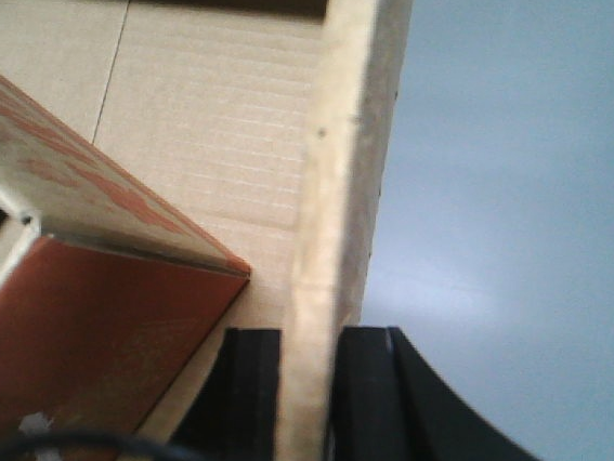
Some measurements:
| farther of the spot at pixel (201, 410) and the spot at pixel (57, 452) | the spot at pixel (57, 452) |
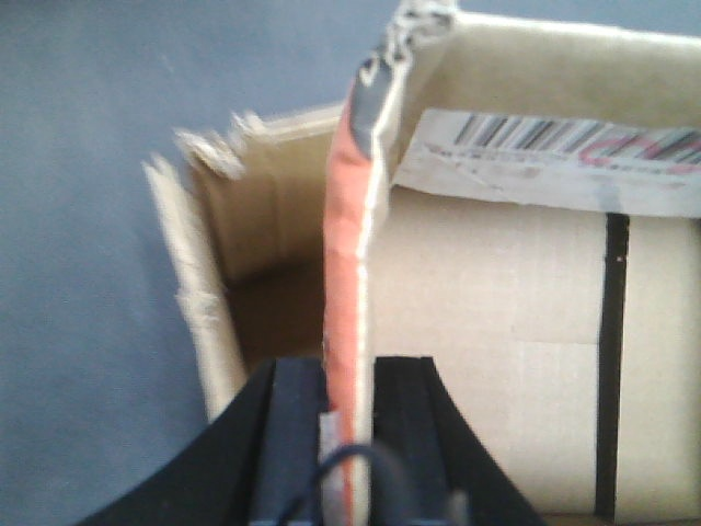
| farther of the spot at pixel (356, 481) and the spot at pixel (91, 321) | the spot at pixel (91, 321) |
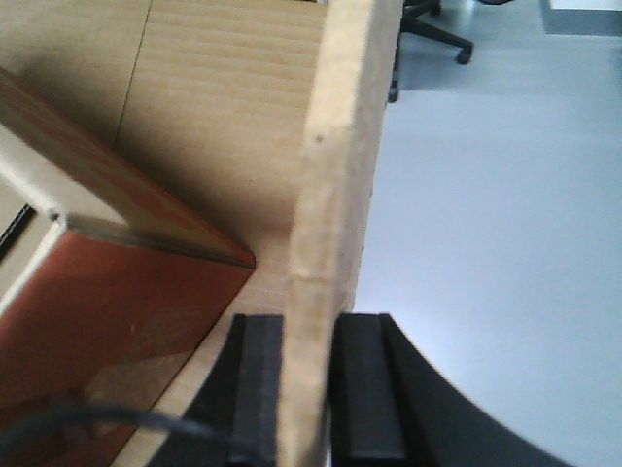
| farther of the spot at pixel (190, 76) and the spot at pixel (292, 358) | the spot at pixel (190, 76) |
